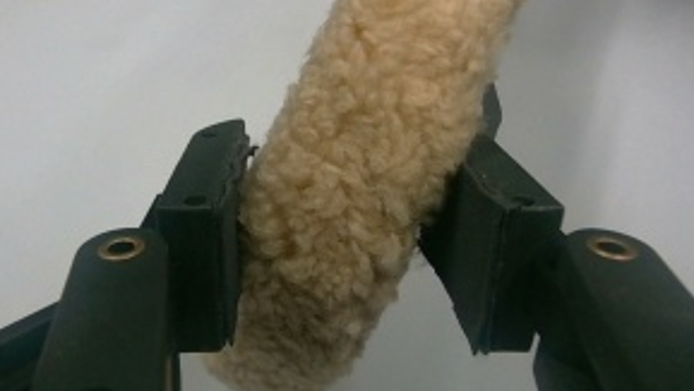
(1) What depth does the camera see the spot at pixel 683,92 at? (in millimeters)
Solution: approx. 268 millimeters
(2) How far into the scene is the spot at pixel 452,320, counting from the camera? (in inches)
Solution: approx. 7.2 inches
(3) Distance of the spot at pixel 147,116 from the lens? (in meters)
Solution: approx. 0.249 meters
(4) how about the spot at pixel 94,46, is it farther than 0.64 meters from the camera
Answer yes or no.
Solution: no
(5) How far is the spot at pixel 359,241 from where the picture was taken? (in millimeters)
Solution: approx. 92 millimeters
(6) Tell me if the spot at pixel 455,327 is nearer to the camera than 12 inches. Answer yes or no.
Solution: yes
